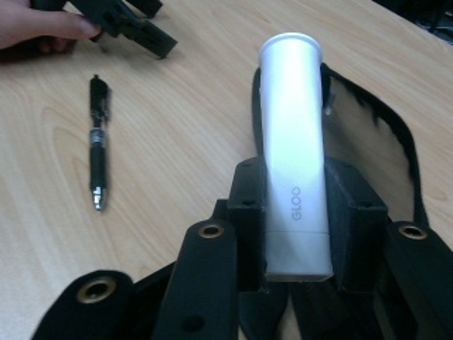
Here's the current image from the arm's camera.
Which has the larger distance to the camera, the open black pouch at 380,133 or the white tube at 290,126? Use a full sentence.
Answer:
As for the open black pouch at 380,133 and the white tube at 290,126, the farther away is the open black pouch.
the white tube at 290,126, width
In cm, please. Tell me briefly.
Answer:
Measured across, the white tube at 290,126 comes to 2 cm.
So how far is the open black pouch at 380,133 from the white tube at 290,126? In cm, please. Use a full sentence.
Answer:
Going straight from the open black pouch at 380,133 to the white tube at 290,126 covers 12 cm.
